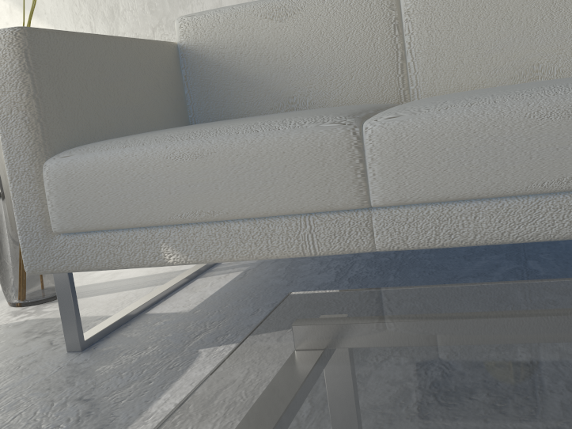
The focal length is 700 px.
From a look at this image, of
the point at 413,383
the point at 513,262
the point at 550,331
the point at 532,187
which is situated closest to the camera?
the point at 413,383

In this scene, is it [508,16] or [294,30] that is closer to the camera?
[508,16]

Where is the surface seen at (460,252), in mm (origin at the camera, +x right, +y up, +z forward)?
(414, -91, 1656)

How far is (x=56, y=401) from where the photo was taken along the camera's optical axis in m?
1.08

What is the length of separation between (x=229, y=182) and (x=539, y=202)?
1.56 ft

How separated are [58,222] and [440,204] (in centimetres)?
66

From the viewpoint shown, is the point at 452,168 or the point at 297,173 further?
the point at 297,173

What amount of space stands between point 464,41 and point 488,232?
26.3 inches

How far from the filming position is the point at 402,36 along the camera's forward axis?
1.60 m

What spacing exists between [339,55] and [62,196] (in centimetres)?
74

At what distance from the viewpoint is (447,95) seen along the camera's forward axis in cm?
120

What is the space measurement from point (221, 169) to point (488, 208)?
0.42 m

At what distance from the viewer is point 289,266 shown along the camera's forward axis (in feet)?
5.78

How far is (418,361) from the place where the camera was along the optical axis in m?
0.54

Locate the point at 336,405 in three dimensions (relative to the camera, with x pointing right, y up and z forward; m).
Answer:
(0.03, -0.13, 0.48)

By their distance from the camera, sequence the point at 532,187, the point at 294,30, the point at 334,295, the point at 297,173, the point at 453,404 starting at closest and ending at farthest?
the point at 453,404 < the point at 334,295 < the point at 532,187 < the point at 297,173 < the point at 294,30

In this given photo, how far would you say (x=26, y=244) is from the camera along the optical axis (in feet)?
4.20

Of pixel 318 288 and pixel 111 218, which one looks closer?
pixel 111 218

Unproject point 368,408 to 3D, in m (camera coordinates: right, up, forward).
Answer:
(0.06, -0.13, 0.47)

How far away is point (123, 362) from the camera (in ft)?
4.00

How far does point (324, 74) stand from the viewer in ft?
5.44

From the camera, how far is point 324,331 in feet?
2.10

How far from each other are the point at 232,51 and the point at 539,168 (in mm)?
944
